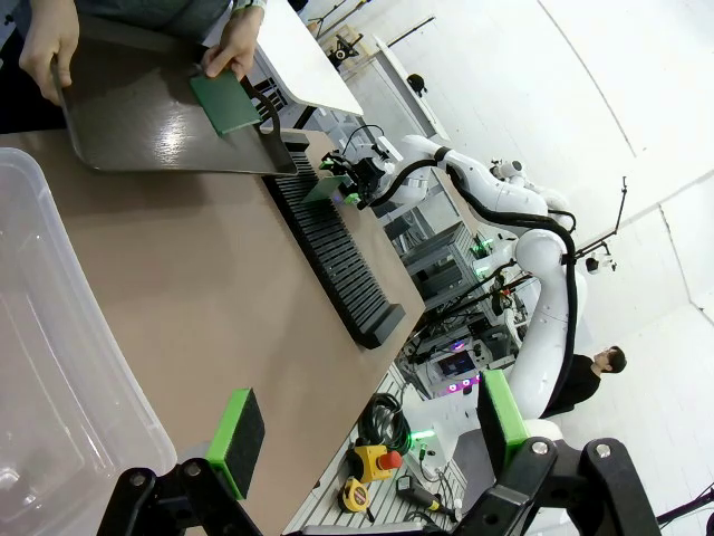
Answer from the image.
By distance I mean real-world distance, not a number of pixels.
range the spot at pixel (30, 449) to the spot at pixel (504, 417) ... 1.3 ft
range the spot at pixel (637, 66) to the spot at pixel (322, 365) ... 14.4 ft
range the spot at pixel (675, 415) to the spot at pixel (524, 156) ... 9.9 ft
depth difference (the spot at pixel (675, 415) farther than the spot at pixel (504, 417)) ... 8.8 ft
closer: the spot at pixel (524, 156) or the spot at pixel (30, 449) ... The spot at pixel (30, 449)
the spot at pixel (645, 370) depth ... 11.4 ft
